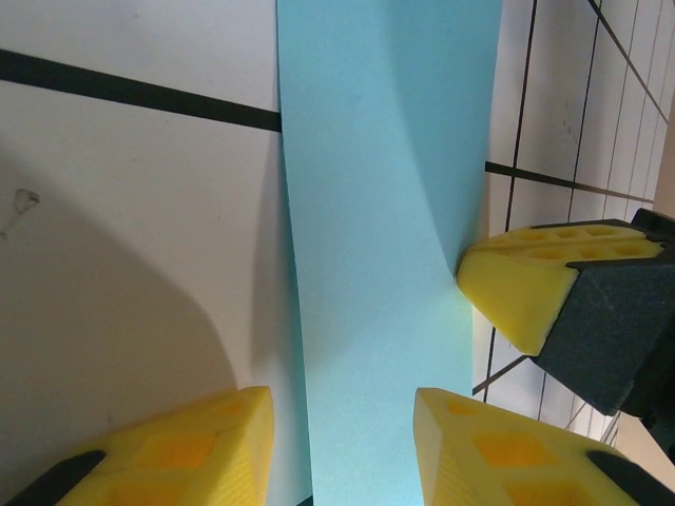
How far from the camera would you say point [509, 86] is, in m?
0.169 m
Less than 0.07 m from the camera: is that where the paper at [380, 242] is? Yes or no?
No
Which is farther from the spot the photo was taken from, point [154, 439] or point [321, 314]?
Point [321, 314]
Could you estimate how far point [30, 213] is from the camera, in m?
0.060 m
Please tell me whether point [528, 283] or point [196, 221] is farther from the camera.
Point [528, 283]
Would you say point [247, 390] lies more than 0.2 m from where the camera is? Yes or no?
No
